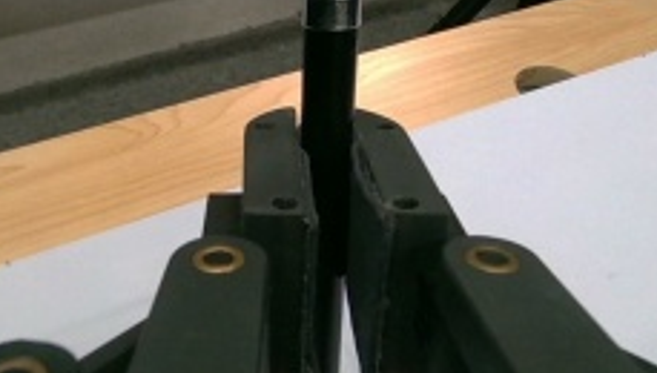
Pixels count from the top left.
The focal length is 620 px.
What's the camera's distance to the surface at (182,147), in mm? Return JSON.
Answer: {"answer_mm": 358}
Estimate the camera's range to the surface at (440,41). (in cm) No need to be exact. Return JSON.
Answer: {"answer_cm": 45}
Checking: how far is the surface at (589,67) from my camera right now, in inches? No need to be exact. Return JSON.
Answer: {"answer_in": 18}
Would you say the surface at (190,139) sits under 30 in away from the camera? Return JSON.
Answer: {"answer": true}
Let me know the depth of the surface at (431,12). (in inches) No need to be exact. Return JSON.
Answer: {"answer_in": 64}
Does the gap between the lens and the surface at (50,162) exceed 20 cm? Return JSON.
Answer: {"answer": true}
